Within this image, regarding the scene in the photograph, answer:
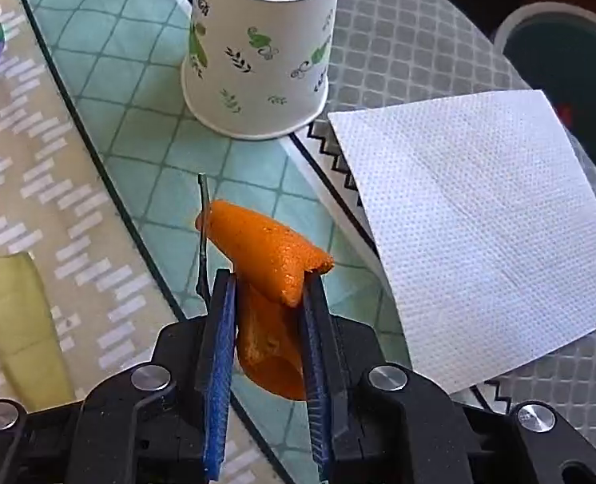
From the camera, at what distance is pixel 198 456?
72 mm

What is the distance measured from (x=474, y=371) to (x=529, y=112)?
14.3 centimetres

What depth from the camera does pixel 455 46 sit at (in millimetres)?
247

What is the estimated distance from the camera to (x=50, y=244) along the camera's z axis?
191mm

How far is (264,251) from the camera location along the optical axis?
0.117m

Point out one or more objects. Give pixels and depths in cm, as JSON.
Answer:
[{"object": "peel", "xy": [269, 259], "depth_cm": 11.6}]

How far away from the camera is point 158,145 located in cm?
21.1

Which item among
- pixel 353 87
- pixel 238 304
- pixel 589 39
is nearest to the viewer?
pixel 238 304

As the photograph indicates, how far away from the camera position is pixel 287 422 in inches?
7.19

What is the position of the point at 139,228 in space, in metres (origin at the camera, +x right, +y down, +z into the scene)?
(-0.066, -0.005, 0.199)

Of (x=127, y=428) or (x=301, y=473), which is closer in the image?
(x=127, y=428)

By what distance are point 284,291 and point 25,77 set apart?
191 millimetres

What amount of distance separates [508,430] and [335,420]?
30 millimetres

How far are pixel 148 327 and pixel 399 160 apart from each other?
0.436 feet

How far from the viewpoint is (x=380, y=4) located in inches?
9.77

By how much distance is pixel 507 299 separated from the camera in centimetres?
20.9

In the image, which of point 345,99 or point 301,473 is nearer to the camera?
point 301,473

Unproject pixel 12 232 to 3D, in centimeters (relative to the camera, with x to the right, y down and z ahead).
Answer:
(-12.4, 0.0, 18.9)
